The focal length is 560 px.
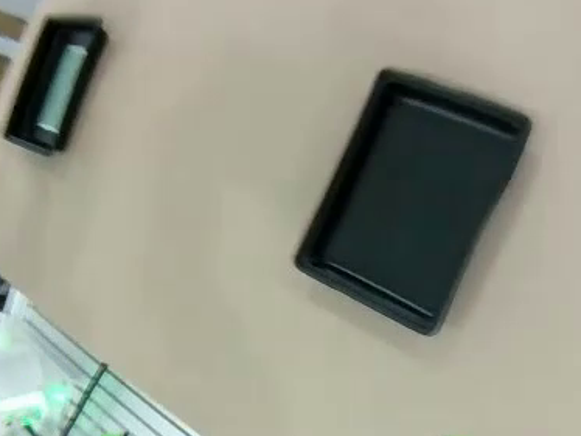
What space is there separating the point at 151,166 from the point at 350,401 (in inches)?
13.15

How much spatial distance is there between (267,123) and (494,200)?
239 mm

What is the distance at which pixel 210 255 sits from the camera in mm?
555

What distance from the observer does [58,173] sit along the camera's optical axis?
2.247ft

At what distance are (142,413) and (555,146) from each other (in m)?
0.628

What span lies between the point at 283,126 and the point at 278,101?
2.8cm

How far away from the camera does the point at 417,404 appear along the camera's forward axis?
439 millimetres

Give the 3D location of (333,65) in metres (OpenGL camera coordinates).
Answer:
(0.041, 0.148, -0.525)

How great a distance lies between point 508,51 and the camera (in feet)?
1.474

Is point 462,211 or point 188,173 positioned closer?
point 462,211

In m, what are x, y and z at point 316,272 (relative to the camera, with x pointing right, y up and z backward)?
(0.022, -0.046, -0.468)

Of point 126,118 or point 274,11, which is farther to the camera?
point 126,118

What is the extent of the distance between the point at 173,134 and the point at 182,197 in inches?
3.00

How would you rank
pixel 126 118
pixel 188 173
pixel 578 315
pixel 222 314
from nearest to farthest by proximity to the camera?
pixel 578 315 < pixel 222 314 < pixel 188 173 < pixel 126 118

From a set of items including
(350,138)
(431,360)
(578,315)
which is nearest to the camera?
(578,315)

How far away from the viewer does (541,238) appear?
41.6cm

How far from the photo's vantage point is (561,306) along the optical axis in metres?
0.400

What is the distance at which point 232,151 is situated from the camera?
1.847 feet

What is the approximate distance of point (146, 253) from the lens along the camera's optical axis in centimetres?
59.4

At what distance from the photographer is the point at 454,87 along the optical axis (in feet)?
1.532

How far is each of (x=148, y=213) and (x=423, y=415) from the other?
0.358 m

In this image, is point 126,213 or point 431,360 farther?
point 126,213

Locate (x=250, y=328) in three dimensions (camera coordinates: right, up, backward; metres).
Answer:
(-0.038, -0.105, -0.521)
